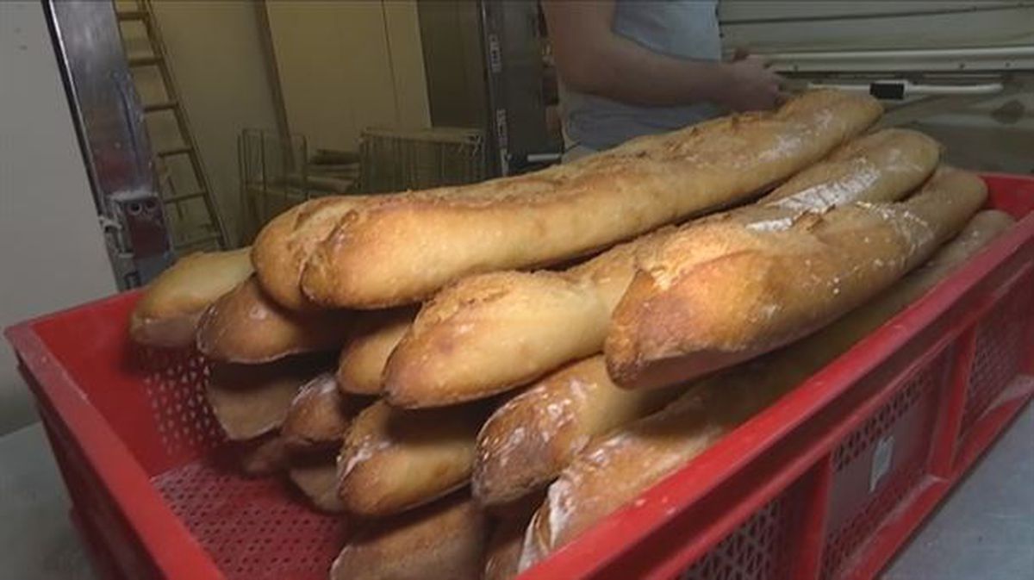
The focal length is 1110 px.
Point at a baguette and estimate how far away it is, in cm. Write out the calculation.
Pixel: (572, 203)
Edges: (303, 281), (877, 115)
Size in the image = sqrt((877 - 303)^2 + (281 - 115)^2) = 598 px
True size: about 46.0 cm
Distance from the camera = focal length * true size / size in the image = 1110 * 46.0 / 598 = 85.4 cm
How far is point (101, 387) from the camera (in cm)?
100.9
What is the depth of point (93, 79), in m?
1.164
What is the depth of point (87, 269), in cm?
120.8
